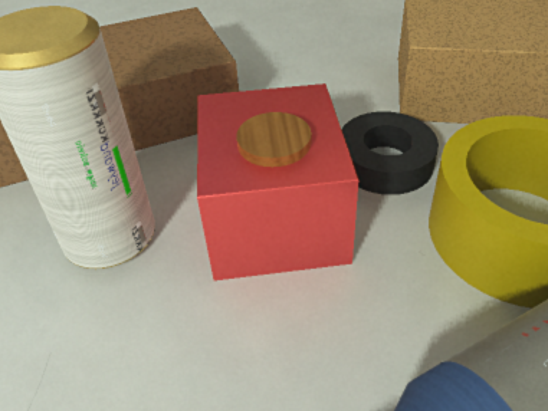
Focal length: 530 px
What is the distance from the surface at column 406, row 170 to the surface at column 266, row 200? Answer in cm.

11 cm

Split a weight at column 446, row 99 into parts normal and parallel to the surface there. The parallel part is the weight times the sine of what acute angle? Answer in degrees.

90°

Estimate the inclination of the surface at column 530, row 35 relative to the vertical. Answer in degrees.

90°

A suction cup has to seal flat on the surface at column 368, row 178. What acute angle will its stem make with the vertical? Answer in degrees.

90°

